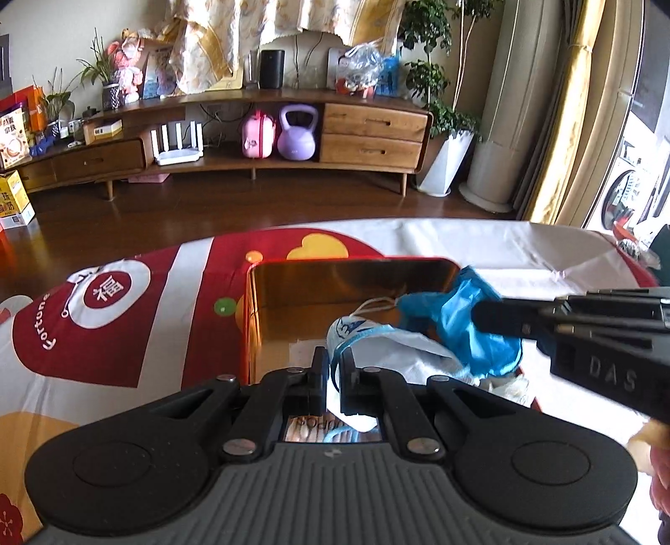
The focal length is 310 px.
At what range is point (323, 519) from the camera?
4.3 centimetres

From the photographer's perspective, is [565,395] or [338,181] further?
[338,181]

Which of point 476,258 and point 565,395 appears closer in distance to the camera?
point 565,395

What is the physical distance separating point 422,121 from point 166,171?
4.003 ft

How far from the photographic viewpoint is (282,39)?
1.188m

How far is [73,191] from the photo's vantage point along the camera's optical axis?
133.0 centimetres

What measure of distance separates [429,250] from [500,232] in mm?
159

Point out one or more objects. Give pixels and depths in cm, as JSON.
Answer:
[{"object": "white printed pouch", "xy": [377, 343], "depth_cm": 16.0}, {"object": "glossy orange tin", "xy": [351, 276], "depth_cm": 26.0}, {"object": "crumpled blue glove", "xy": [465, 323], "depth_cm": 16.4}]

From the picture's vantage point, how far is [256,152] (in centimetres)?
130.1

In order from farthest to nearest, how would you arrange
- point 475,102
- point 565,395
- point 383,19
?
point 475,102 → point 383,19 → point 565,395

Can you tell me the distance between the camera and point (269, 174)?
1.555m

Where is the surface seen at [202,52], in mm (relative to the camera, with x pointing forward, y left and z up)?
(1085, 597, 1054)

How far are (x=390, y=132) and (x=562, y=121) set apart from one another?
2.842ft

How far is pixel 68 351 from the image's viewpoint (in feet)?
0.673

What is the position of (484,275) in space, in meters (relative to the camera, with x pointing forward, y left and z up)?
(0.347, -0.185, 0.005)

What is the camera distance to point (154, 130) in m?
1.188

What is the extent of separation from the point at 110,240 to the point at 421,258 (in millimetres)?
1309

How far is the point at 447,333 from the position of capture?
0.536ft
